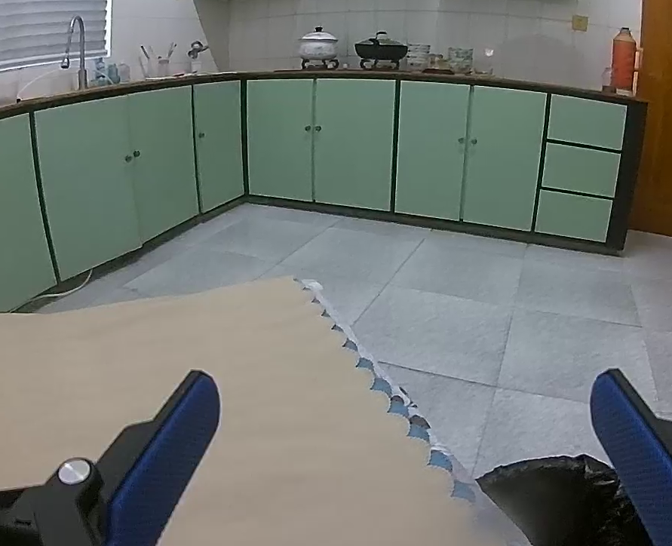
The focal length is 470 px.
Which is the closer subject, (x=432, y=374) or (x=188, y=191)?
(x=432, y=374)

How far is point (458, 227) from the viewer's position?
2.32 meters

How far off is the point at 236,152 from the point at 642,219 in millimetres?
2488

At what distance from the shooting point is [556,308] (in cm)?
158.4

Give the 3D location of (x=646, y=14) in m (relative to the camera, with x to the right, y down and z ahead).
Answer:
(1.716, -1.481, 1.891)

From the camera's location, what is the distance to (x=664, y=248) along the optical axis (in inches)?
82.80

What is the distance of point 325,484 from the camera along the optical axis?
332 mm

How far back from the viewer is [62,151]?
1.56 meters

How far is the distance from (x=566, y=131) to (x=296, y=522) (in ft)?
6.87

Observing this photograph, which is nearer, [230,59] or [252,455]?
[252,455]

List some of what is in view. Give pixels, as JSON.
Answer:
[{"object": "cloth", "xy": [222, 435]}]

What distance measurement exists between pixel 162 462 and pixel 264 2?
3.39 m

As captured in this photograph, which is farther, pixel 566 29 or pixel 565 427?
pixel 566 29

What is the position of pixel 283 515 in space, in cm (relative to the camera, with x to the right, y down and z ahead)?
(-4.3, 17.7, 30.6)

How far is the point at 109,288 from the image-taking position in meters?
1.80

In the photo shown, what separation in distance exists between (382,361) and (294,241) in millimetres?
1037

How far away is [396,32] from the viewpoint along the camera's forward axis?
2558mm

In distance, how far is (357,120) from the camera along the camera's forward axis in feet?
7.61
